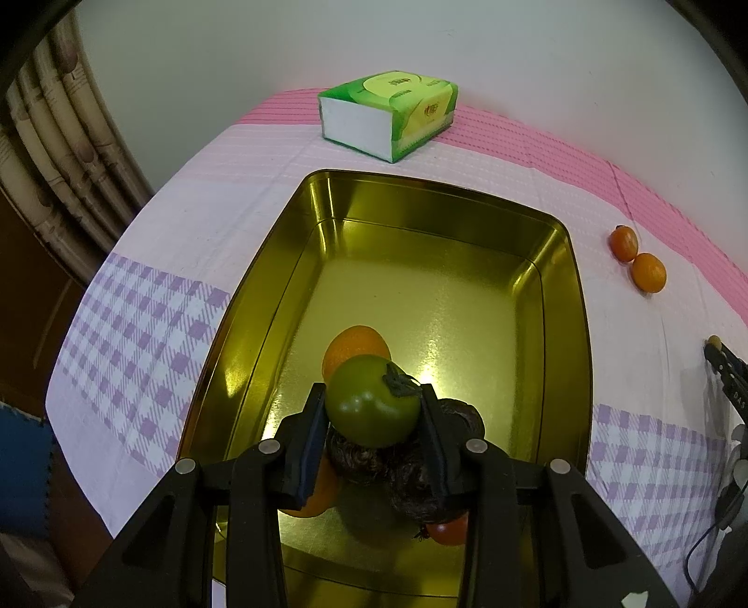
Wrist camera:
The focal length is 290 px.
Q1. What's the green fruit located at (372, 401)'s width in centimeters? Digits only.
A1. 3.5

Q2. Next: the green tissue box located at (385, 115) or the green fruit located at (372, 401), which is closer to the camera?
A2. green fruit

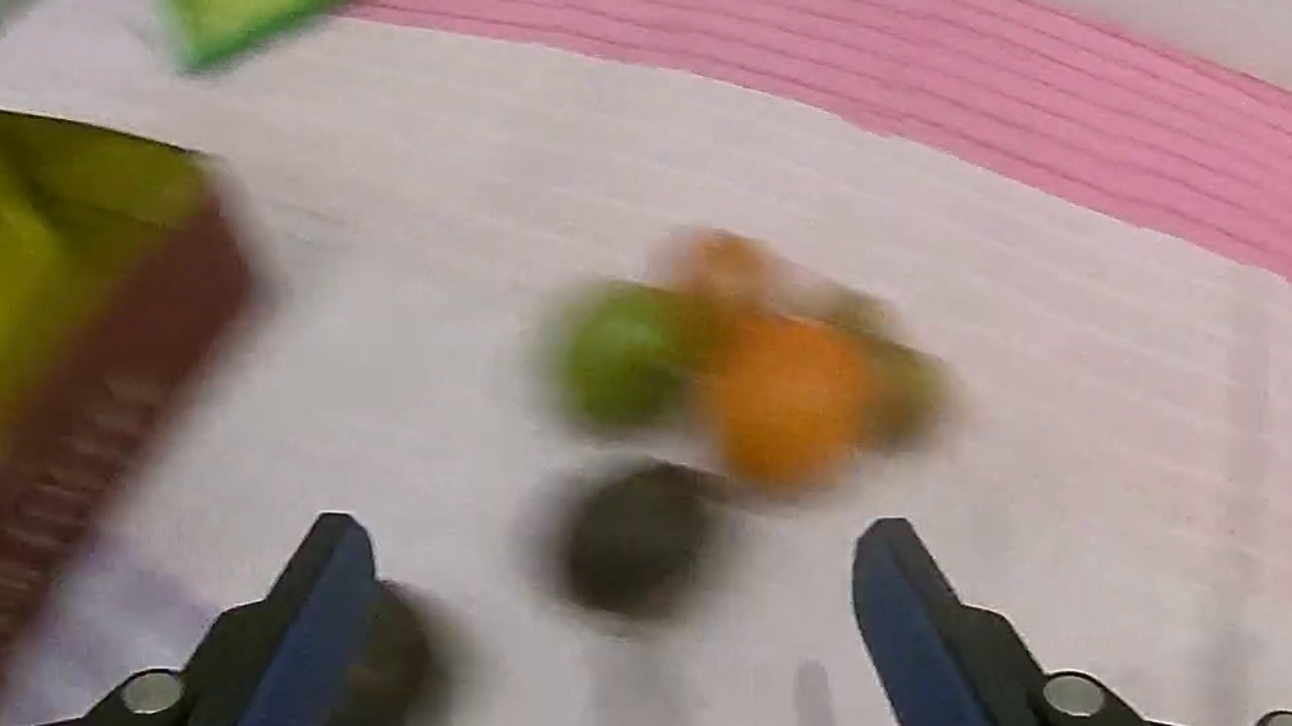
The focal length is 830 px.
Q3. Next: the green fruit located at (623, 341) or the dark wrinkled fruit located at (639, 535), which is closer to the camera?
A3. dark wrinkled fruit

